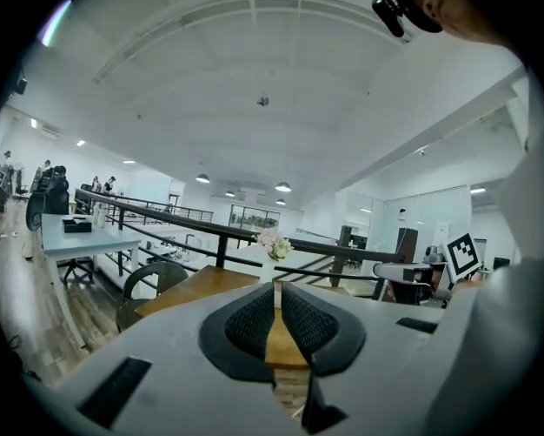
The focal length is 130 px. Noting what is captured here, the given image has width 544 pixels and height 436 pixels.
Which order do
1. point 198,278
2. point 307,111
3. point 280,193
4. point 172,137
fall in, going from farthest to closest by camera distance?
1. point 280,193
2. point 172,137
3. point 307,111
4. point 198,278

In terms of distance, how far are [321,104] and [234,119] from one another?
2.131 metres

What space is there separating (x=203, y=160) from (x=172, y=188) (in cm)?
215.2

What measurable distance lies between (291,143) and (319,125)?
104.7cm

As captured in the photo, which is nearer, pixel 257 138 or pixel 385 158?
pixel 385 158

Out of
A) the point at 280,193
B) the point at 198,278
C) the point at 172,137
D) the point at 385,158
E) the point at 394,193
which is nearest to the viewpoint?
the point at 198,278

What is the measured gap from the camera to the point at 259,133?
333.9cm

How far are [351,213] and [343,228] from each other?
1706 mm

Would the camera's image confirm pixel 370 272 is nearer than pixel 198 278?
No

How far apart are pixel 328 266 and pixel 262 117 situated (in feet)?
11.928

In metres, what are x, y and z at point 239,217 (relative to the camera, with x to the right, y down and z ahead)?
(-1.851, -0.050, 7.351)

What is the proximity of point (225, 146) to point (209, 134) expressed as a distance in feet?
2.359

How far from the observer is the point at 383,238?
10.079 feet

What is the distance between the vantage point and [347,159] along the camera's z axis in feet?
7.656

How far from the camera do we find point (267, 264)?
2.306ft

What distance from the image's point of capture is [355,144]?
1.986 metres

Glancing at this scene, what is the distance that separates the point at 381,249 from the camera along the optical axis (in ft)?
10.129

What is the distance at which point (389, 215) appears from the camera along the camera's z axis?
9.781 feet

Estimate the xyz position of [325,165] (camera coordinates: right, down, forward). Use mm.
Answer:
(1592, -1566, 3617)

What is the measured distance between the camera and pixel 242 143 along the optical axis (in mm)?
3874

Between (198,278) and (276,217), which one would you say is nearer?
(198,278)

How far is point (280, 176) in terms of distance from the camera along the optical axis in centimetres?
571.8

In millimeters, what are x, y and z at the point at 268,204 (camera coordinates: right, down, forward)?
(-166, -715, 7145)
